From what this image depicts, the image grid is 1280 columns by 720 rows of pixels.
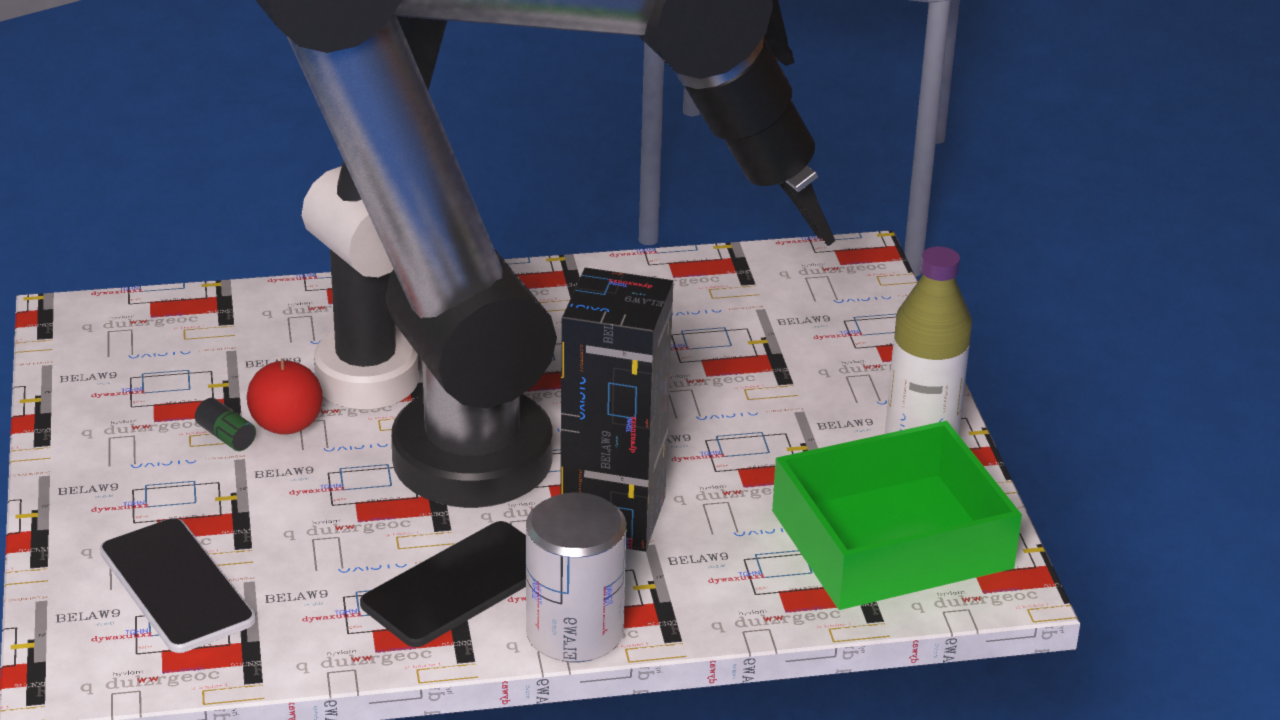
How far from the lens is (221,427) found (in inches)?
83.27

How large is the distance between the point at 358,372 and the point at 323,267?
1466mm

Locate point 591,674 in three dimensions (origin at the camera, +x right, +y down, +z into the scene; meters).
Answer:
(-0.036, 0.235, 1.916)

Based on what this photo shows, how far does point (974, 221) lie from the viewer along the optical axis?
3.745 m

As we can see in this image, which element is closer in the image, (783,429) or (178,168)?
(783,429)

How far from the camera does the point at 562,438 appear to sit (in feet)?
6.503

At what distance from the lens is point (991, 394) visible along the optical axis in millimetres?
3391

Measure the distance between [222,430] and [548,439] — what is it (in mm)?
271

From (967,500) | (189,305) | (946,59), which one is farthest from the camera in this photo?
(946,59)

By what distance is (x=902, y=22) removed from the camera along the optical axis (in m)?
4.250

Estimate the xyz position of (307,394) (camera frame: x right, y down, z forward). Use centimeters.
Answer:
(-27.4, 2.8, 211.5)

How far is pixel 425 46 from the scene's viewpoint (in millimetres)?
2032

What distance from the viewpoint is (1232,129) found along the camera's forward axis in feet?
13.072

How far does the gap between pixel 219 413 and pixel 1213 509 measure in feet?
4.995

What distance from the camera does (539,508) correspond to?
1894mm

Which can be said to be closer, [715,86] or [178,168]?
[715,86]

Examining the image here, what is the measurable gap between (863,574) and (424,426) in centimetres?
38.8
